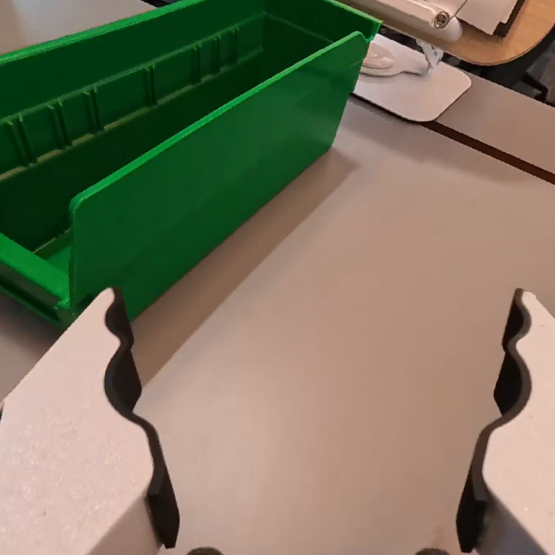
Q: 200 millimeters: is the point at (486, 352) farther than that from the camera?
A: Yes
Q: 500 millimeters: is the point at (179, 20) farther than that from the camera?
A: No
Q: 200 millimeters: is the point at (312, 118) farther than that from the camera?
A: Yes
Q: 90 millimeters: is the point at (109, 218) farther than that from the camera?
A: Yes
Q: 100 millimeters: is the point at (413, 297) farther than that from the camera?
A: Yes
